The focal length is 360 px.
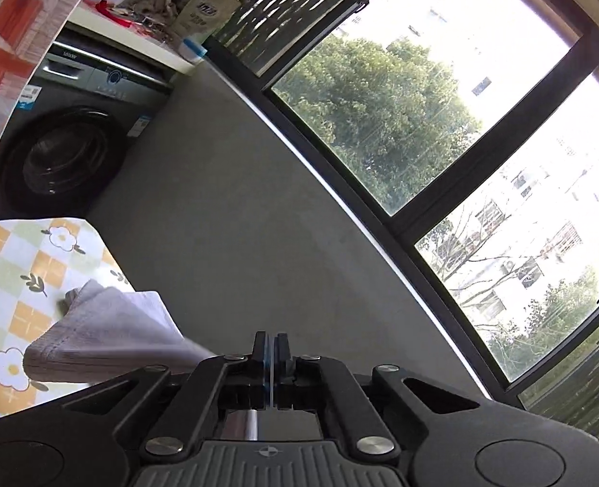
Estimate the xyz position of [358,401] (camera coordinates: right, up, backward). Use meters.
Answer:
(0.014, -0.037, -0.078)

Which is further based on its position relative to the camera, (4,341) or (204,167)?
(204,167)

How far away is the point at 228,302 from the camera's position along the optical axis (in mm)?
1165

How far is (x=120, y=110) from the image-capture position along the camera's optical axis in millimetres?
1028

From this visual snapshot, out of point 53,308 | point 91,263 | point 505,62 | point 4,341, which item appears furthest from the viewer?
point 505,62

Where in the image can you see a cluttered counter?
(162, 27)

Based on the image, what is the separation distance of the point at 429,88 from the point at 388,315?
0.766 m

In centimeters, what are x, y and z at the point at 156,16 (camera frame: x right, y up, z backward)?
(-56.0, 94.3, -117.4)

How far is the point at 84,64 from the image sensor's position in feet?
2.565

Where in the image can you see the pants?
(109, 338)

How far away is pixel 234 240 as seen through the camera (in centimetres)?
115.1

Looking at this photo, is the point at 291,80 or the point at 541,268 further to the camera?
the point at 291,80

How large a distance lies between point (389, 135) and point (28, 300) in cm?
111.2

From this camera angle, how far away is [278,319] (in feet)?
3.697

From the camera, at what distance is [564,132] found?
3.190 feet

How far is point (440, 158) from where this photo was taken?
110.8 cm

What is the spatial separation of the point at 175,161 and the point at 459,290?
1076mm

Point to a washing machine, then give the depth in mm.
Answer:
(61, 155), 1039 mm

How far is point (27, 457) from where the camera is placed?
0.141ft

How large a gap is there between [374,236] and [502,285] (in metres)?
0.487
